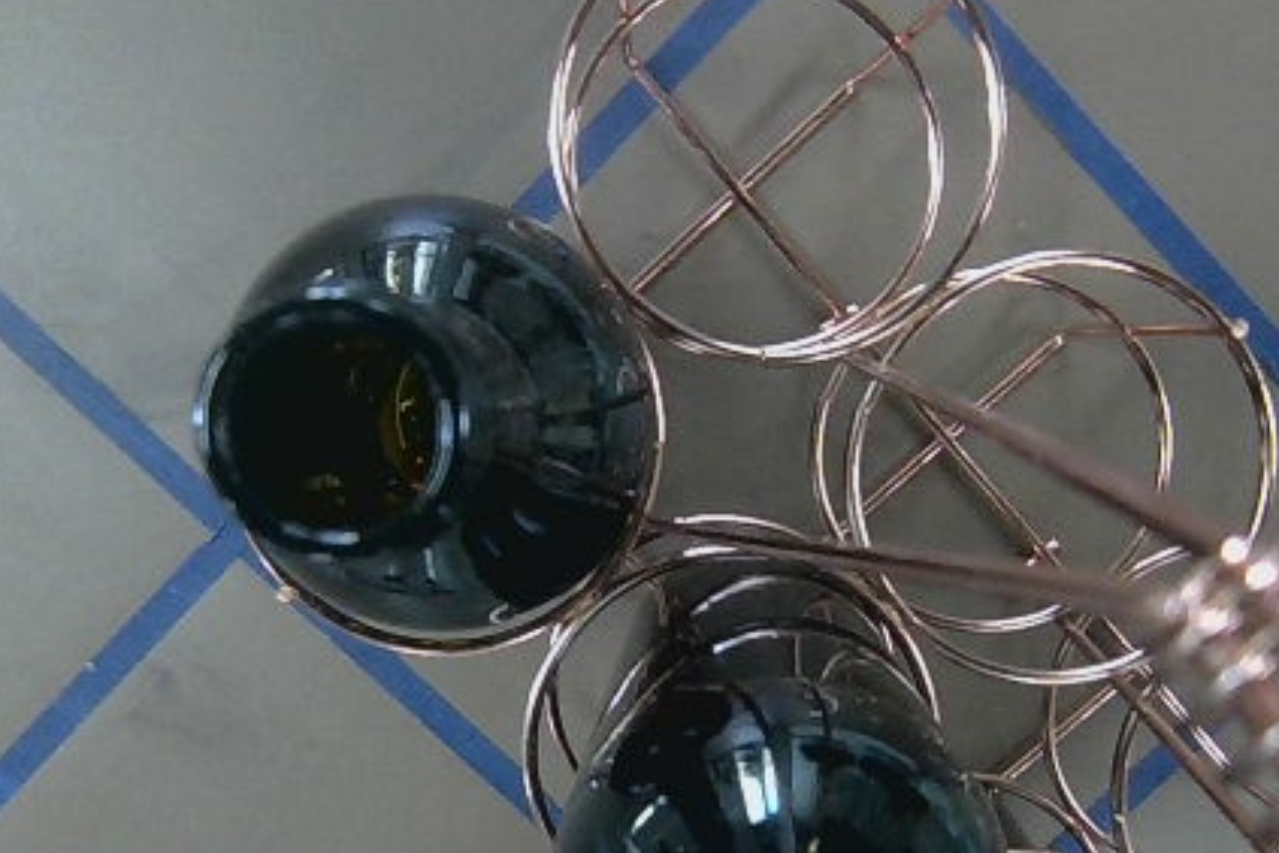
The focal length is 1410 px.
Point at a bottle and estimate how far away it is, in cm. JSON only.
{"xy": [427, 403], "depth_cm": 19.6}
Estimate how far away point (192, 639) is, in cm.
40.1
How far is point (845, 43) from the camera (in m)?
0.37
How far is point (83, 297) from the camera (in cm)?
38.0
